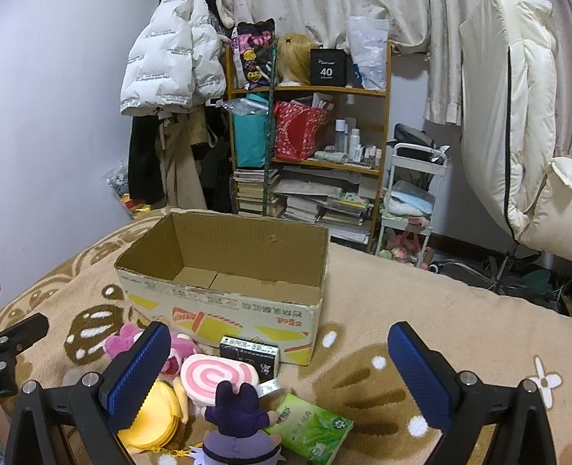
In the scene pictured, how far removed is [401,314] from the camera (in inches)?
13.53

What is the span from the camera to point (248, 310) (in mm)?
236

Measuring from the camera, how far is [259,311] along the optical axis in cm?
23.4

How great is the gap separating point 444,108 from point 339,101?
0.507m

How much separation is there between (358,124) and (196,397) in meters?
1.190

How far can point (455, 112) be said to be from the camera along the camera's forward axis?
75.8cm

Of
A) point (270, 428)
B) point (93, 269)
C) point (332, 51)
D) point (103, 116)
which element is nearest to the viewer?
point (270, 428)

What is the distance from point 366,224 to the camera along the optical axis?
3.651 feet

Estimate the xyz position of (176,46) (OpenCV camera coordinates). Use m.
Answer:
(-0.412, -0.730, 0.739)

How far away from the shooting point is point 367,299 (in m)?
0.376

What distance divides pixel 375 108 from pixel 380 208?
0.520m

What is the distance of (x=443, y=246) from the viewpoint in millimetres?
1211

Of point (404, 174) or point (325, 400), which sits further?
point (404, 174)

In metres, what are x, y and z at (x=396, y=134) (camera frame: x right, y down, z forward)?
(0.375, -0.335, 0.772)

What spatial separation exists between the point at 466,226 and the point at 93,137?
1.976 meters

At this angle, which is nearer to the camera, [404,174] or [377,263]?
[377,263]

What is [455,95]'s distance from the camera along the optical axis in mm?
739

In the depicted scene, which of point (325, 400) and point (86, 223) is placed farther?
point (86, 223)

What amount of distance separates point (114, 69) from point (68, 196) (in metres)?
0.702

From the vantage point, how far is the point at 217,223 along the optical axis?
36.5 centimetres

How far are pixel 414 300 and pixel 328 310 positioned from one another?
5.78 inches

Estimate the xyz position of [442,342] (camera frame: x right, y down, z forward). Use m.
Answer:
(0.224, 0.151, 0.291)

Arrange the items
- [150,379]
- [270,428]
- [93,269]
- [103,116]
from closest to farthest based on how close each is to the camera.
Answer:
[150,379] < [270,428] < [93,269] < [103,116]
